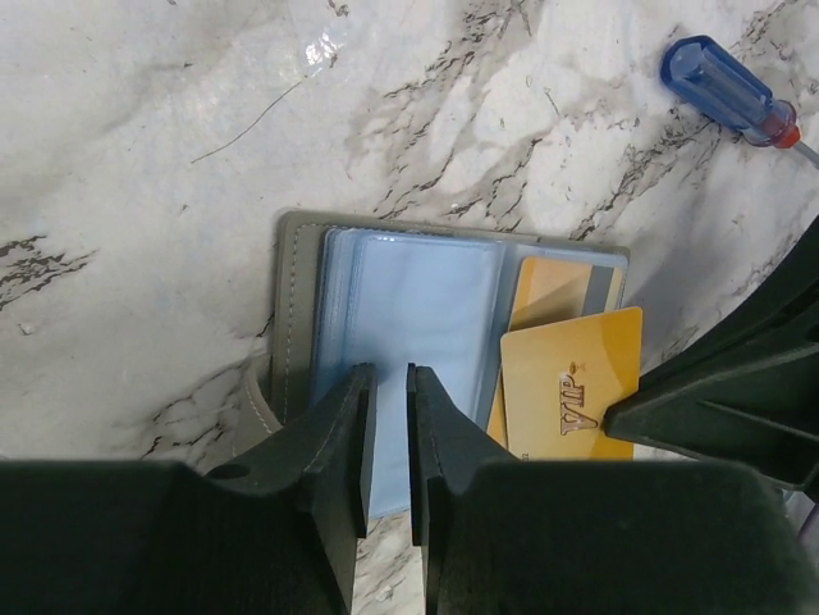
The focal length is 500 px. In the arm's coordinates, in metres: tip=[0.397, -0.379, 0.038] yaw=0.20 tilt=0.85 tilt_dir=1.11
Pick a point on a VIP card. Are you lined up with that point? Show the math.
VIP card: pixel (570, 383)
Going straight down, the gripper lands at: (378, 370)
Offset right in the image ≈ 0.077 m
Offset up in the image ≈ -0.018 m
Image right, in the arm's axes = (cos(yaw), sin(yaw)) = (cos(0.20), sin(0.20)) = (0.980, 0.199)
Image up, in the arm's axes = (-sin(yaw), cos(yaw)) = (-0.199, 0.980)
Move = offset right × image right + offset up × image up = 0.077 × (0.980, 0.199) + (-0.018) × (-0.199, 0.980) = (0.079, -0.002) m
New position = tip + move = (0.397, -0.379) + (0.079, -0.002) = (0.476, -0.381) m
Length of the move = √(0.079² + (-0.002)²) = 0.079 m
Lined up (within 0.02 m)? 0.079 ≥ 0.02, so no
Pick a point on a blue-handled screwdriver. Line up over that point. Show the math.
Blue-handled screwdriver: pixel (731, 82)
Going straight down, the gripper lands at: (378, 370)
Offset right in the image ≈ 0.178 m
Offset up in the image ≈ 0.102 m
Image right, in the arm's axes = (cos(yaw), sin(yaw)) = (cos(0.20), sin(0.20)) = (0.980, 0.199)
Image up, in the arm's axes = (-sin(yaw), cos(yaw)) = (-0.199, 0.980)
Move = offset right × image right + offset up × image up = 0.178 × (0.980, 0.199) + 0.102 × (-0.199, 0.980) = (0.154, 0.135) m
New position = tip + move = (0.397, -0.379) + (0.154, 0.135) = (0.551, -0.244) m
Length of the move = √(0.154² + 0.135²) = 0.205 m
Lined up before the move (within 0.02 m)? 0.205 ≥ 0.02, so no
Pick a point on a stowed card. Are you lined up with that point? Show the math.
Stowed card: pixel (562, 290)
Going straight down, the gripper lands at: (378, 370)
Offset right in the image ≈ 0.080 m
Offset up in the image ≈ 0.017 m
Image right, in the arm's axes = (cos(yaw), sin(yaw)) = (cos(0.20), sin(0.20)) = (0.980, 0.199)
Image up, in the arm's axes = (-sin(yaw), cos(yaw)) = (-0.199, 0.980)
Move = offset right × image right + offset up × image up = 0.080 × (0.980, 0.199) + 0.017 × (-0.199, 0.980) = (0.075, 0.033) m
New position = tip + move = (0.397, -0.379) + (0.075, 0.033) = (0.472, -0.346) m
Length of the move = √(0.075² + 0.033²) = 0.082 m
Lined up (within 0.02 m)? 0.082 ≥ 0.02, so no
